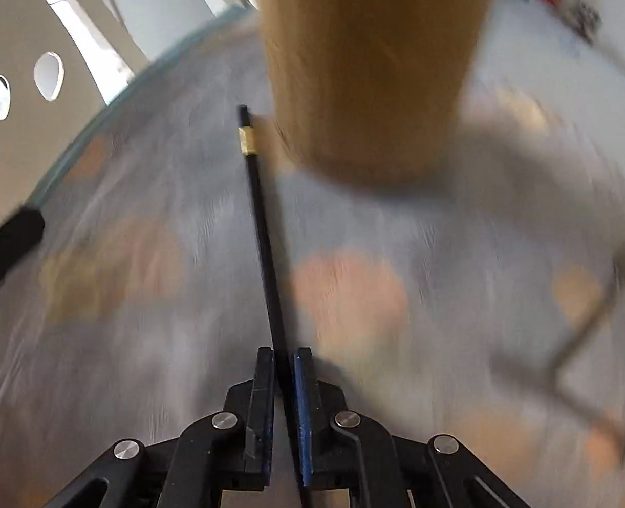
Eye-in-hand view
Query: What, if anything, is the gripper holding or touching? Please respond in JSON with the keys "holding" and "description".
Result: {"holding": true, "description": "a thin black rod with a gold-coloured band near its far end"}
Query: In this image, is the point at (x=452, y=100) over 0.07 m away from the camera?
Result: yes
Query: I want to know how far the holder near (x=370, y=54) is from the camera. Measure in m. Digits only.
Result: 0.08
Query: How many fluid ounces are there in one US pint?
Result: There are 16 US fluid ounces in one US pint.
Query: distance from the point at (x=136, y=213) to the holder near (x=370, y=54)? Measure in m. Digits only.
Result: 0.13
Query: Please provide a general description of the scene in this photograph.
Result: The photograph looks down on a surface with a grey covering that bears faded orange and yellowish round patches. Black jaws enter from the bottom edge near a slender dark object, and a brown, rounded item stands at the top of the view. Parts of the image are blurred, and a beige item with oval holes is visible at the upper left.
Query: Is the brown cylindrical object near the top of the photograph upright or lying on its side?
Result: The brown cylindrical object is upright.
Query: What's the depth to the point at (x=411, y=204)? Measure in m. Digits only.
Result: 0.15
